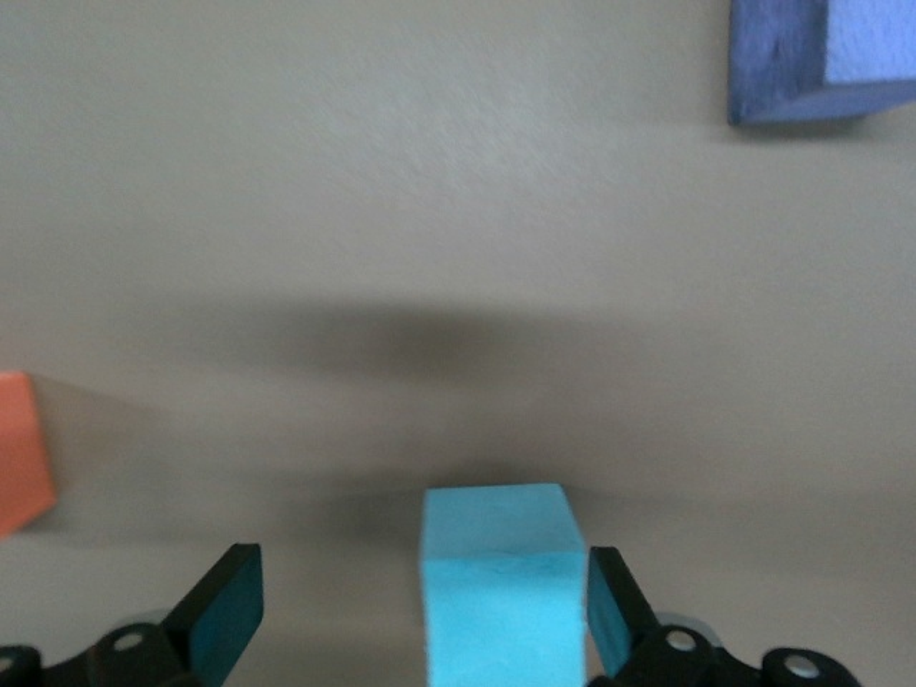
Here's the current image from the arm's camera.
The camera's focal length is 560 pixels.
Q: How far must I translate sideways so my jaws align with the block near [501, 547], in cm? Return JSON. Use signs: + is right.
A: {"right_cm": 2.5}
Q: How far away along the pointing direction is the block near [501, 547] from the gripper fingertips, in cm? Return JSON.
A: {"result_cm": 4.5}
